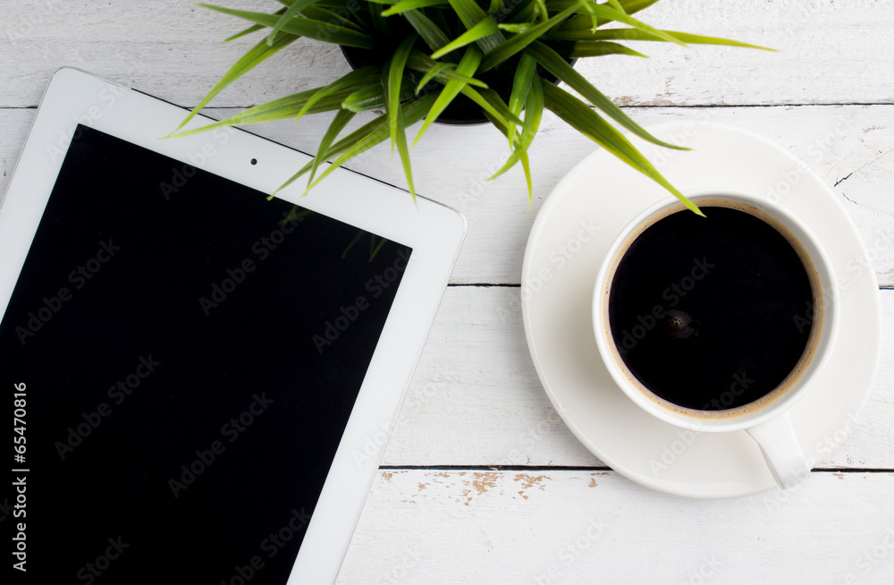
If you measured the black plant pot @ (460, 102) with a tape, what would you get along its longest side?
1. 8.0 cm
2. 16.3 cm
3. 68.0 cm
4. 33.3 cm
1
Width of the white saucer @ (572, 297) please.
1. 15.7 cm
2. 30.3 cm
1
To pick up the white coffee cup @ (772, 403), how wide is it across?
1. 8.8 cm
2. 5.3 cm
1
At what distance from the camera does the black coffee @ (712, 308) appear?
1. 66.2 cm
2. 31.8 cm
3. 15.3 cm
2
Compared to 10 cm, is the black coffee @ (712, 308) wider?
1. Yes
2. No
2
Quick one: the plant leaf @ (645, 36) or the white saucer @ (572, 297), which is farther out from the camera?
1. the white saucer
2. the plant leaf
1
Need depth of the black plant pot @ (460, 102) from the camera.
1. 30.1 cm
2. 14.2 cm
1
